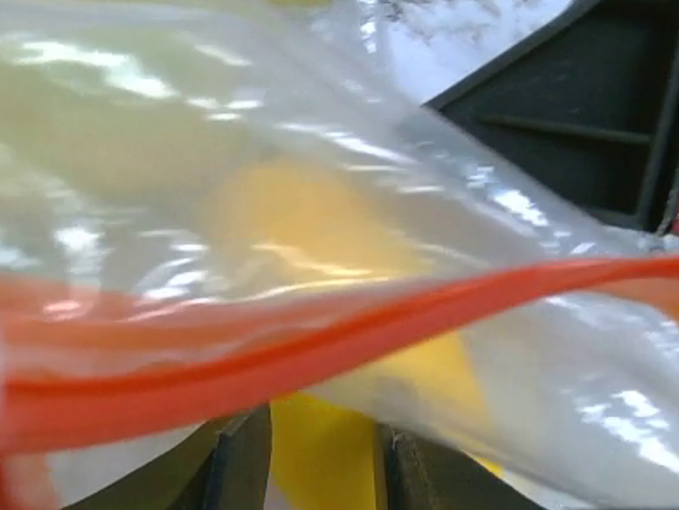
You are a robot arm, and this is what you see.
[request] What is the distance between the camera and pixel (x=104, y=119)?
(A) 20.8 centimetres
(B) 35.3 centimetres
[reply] (A) 20.8 centimetres
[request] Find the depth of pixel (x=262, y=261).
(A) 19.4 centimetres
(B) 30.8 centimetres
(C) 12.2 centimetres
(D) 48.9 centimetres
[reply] (A) 19.4 centimetres
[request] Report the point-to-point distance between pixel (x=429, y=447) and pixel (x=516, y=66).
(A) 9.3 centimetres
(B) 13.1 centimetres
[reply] (B) 13.1 centimetres
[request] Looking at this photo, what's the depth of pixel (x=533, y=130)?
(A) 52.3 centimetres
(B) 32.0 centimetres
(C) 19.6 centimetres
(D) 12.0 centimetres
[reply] (C) 19.6 centimetres
